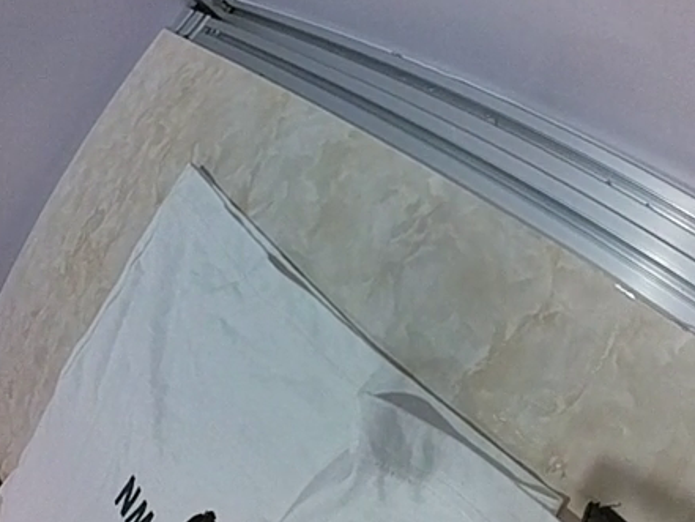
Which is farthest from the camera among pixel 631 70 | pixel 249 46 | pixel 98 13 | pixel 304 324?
pixel 98 13

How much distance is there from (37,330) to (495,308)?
439 mm

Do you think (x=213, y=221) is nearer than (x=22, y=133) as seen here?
Yes

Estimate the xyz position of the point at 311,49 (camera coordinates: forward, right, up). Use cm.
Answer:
(40.7, -3.1, 16.8)

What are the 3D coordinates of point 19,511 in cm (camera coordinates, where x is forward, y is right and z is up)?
(39.4, -30.5, -22.5)

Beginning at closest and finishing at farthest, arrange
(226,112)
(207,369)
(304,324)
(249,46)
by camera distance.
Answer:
(304,324) → (207,369) → (226,112) → (249,46)

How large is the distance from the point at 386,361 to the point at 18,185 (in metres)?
0.50

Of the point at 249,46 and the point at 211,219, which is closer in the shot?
the point at 211,219

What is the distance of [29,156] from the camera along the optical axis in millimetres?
526

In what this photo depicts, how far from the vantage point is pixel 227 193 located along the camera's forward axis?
0.36 m

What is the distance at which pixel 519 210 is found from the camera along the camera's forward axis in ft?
0.83

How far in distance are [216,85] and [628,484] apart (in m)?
0.40

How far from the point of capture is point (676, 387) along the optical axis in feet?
0.59

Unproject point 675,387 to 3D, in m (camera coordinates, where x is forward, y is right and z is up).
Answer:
(0.180, 0.128, -0.050)

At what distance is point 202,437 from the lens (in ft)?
0.98

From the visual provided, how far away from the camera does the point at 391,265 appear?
271 mm

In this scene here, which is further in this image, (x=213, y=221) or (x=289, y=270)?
(x=213, y=221)

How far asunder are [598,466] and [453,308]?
0.10 metres

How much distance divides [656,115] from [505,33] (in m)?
0.09

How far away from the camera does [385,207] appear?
0.28 metres

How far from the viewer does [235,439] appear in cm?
28.6

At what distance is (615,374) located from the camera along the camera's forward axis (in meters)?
0.20

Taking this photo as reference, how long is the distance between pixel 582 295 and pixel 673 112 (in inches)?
3.66
